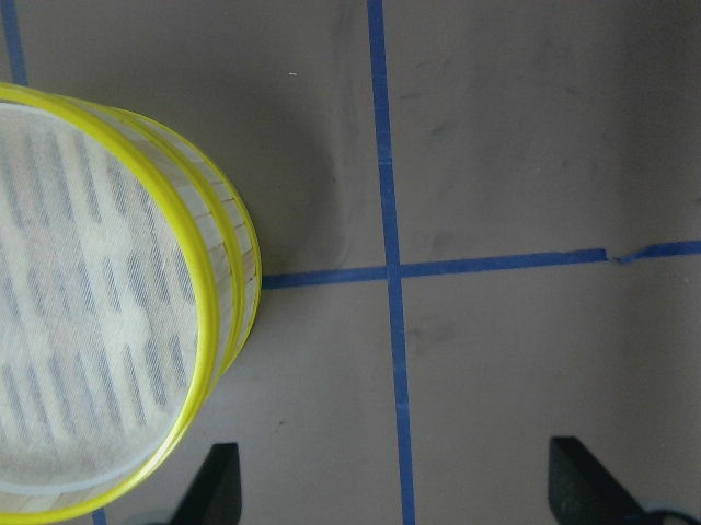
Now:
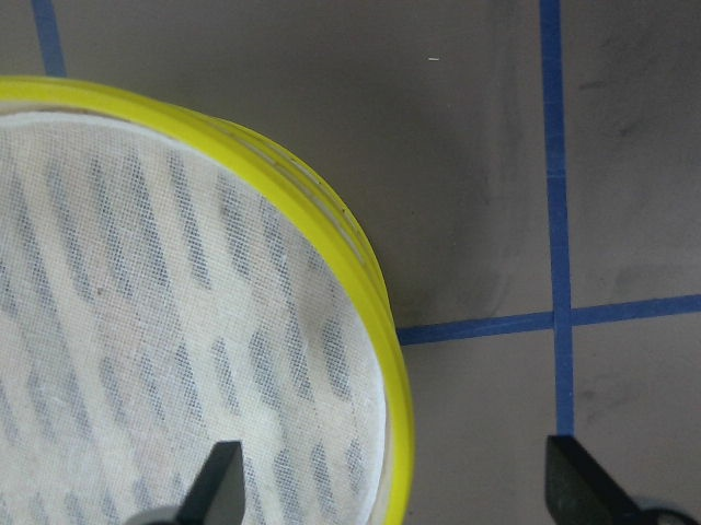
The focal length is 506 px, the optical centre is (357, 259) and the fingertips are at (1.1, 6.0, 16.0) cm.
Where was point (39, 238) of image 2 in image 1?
out of view
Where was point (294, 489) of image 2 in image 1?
[157, 366]
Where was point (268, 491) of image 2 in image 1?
[140, 367]
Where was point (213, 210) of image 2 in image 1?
[102, 169]
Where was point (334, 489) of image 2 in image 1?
[185, 366]
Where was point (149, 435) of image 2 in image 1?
[58, 323]
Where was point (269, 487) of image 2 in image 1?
[141, 364]
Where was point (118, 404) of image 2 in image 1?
[38, 300]
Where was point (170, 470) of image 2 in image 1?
[73, 349]
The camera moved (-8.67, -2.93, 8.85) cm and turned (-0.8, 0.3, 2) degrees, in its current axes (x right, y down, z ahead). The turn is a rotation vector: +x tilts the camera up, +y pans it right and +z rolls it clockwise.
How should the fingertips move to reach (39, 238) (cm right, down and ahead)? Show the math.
In image 1: out of view, so can't triangulate
Depth ~ 17.2 cm
Right of the camera = (x - centre x) * depth / focal length = (39 - 357) * 17.2 / 506 = -10.8 cm
Down from the camera = (y - centre y) * depth / focal length = (238 - 259) * 17.2 / 506 = -0.7 cm
From the fingertips = (right, down, depth) - fingertips = (-10.8, -0.7, 17.2) - (1.1, 6.0, 16.0) = (-11.9, -6.7, 1.2) cm
Would the fingertips close on that exact spot? no
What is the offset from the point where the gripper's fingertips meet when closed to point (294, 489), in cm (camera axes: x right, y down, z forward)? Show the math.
In image 1: (157, 366)
Lens distortion: small
With the camera's turn undone = (157, 366) rotated by (0.8, -0.3, -2) degrees = (158, 366)
Parallax in x = 158 - 294 = -136 px
Pixels from centre = 158 - 357 = -199 px
Depth = (focal length * move right - pixels from centre * move ahead) / parallax = (506 * (-8.67) - (-199) * 8.85) / (-136) = (-4387.02 - (-1761.15)) / (-136) = -2625.87 / (-136) = 19.3 cm
Right of the camera = (x - centre x) * depth / focal length = (294 - 357) * 19.3 / 506 = -2.4 cm
Down from the camera = (y - centre y) * depth / focal length = (489 - 259) * 19.3 / 506 = 8.8 cm
From the fingertips = (right, down, depth) - fingertips = (-2.4, 8.8, 19.3) - (1.1, 6.0, 16.0) = (-3.5, 2.8, 3.3) cm
Would the fingertips close on that exact spot? no
